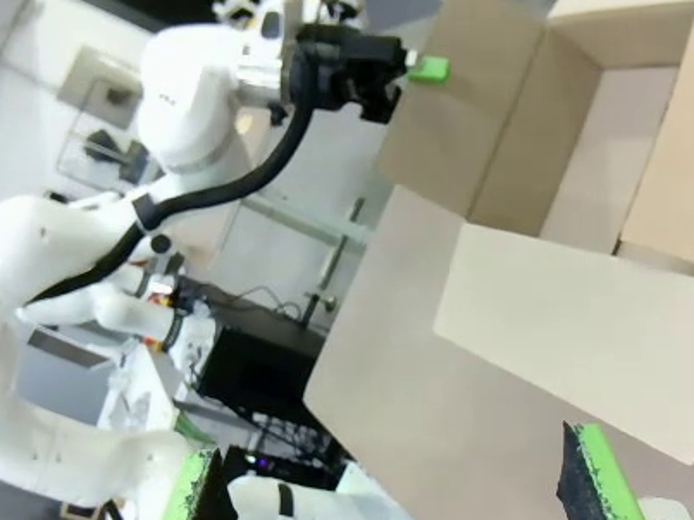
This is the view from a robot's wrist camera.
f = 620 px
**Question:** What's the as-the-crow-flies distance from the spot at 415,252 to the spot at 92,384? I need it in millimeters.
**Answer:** ~5094 millimeters

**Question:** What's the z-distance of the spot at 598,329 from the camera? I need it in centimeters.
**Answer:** Close to 45.4 centimeters.

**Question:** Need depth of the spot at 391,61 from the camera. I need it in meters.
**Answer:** About 0.576 meters from the camera.

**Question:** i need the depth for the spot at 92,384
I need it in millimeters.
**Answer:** 5249 millimeters.

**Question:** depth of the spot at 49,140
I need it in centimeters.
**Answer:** Roughly 616.4 centimeters from the viewpoint.

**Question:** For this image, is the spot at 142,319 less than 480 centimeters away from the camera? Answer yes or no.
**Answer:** yes

